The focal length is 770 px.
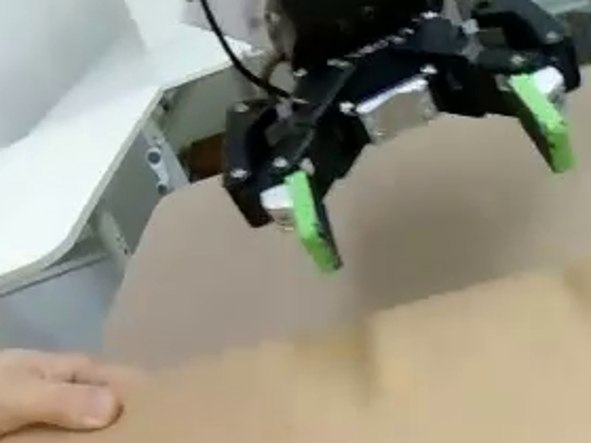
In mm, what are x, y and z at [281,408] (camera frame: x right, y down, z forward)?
(-6, 75, 302)

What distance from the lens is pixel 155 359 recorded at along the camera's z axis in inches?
22.00

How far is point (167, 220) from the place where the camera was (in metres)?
0.774

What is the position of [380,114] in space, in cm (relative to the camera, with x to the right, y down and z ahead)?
(3.6, -4.5, 32.0)

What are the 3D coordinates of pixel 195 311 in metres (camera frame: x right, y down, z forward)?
(-0.079, 0.070, 0.595)

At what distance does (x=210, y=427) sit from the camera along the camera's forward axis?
1.014 feet

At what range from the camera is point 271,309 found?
0.559 meters

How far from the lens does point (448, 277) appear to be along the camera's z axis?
51.2 centimetres

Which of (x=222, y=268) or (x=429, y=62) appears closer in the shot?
(x=429, y=62)

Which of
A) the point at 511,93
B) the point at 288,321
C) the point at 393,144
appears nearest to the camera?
the point at 511,93

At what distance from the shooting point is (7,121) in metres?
1.949

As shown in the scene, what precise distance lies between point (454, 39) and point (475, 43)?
10 mm

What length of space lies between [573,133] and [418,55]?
1.139 ft

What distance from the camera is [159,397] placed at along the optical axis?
33.9 centimetres

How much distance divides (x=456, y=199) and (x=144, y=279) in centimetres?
28.4

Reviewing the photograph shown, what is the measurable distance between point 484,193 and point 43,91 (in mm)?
1805

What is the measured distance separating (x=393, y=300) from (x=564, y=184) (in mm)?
169

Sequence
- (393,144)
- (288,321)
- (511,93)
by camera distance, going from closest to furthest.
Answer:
(511,93) < (288,321) < (393,144)

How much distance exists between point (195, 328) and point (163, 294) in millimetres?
75

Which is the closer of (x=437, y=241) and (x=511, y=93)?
(x=511, y=93)

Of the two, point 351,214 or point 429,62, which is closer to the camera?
point 429,62

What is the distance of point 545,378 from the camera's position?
0.259m

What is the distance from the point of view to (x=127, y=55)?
201.4 centimetres
